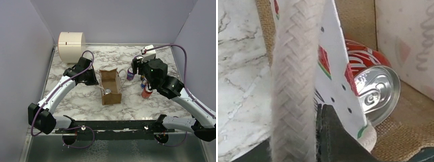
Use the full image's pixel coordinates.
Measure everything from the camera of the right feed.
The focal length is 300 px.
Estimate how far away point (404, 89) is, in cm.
30.1
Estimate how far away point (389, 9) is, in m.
0.312
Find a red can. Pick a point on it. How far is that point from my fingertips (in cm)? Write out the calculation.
Where the fingertips would meet: at (314, 110), depth ≈ 14.9 cm
Red can: at (371, 86), depth ≈ 22.1 cm
Forward = object depth − fingertip depth = 22.1 − 14.9 = 7.2 cm
Right of the fingertips ≈ 3.9 cm
Down from the fingertips ≈ -0.9 cm
Total distance = √(forward² + right² + down²) = √(7.2² + 3.9² + (-0.9)²) = 8.2 cm
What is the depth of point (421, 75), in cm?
29.2
